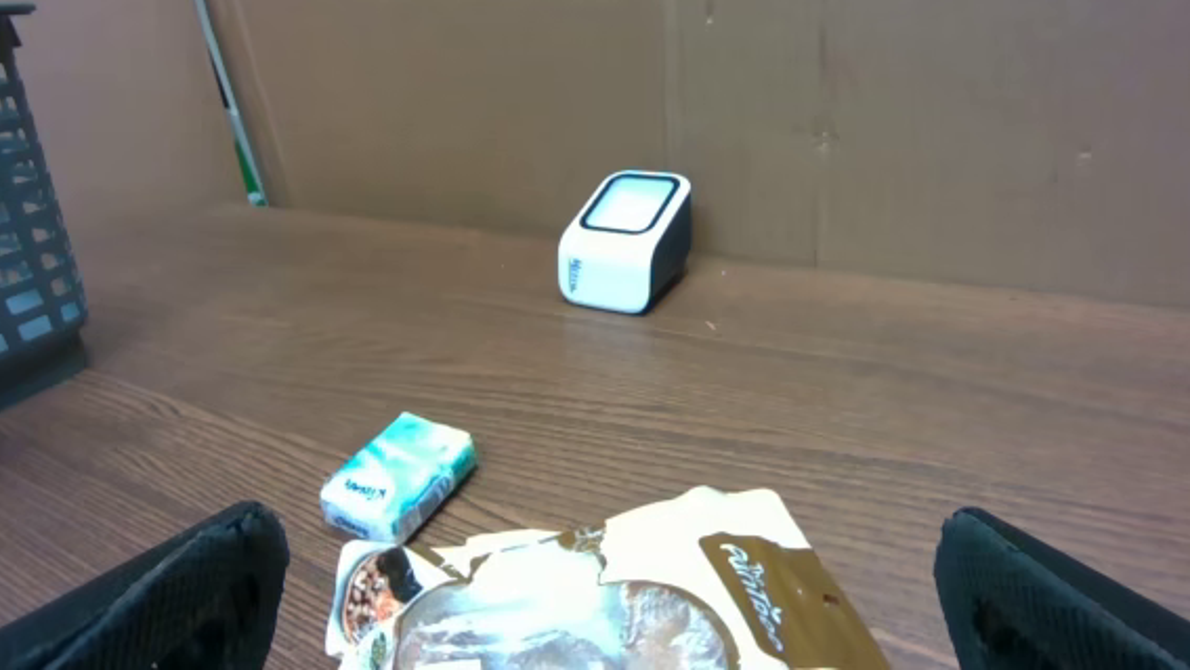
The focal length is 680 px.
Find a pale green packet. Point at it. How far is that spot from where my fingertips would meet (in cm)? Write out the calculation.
Where the fingertips would meet: at (613, 539), depth ≈ 9.5 cm
Pale green packet: at (395, 482), depth ≈ 35.9 cm
Ahead = object depth − fingertip depth = 35.9 − 9.5 = 26.4 cm
Right of the fingertips ≈ -11.6 cm
Down from the fingertips ≈ 6.7 cm
Total distance = √(ahead² + right² + down²) = √(26.4² + (-11.6)² + 6.7²) = 29.6 cm
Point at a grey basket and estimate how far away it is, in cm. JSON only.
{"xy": [17, 295], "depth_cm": 50.3}
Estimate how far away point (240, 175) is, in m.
1.073
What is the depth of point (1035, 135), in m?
0.515
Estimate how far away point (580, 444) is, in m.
0.422
